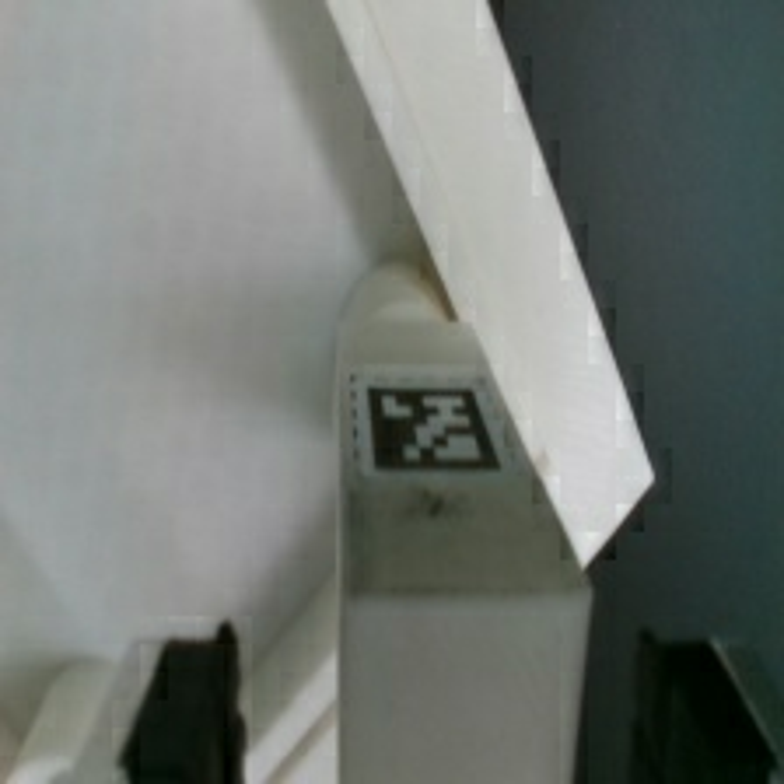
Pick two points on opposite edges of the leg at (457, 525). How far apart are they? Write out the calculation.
Actual size ≈ 3.0 cm
Edge pixels: (341, 525), (561, 525)
Size in the image = 561 - 341 = 220 px
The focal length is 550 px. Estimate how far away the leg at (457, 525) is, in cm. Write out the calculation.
Distance = focal length × actual size / size in the image = 550 × 3.0 / 220 = 7.5 cm
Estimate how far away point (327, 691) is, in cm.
14.4
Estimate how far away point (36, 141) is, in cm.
13.7
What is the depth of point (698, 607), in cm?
18.2
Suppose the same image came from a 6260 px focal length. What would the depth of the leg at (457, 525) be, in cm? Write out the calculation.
Distance = focal length × actual size / size in the image = 6260 × 3.0 / 220 = 85.4 cm
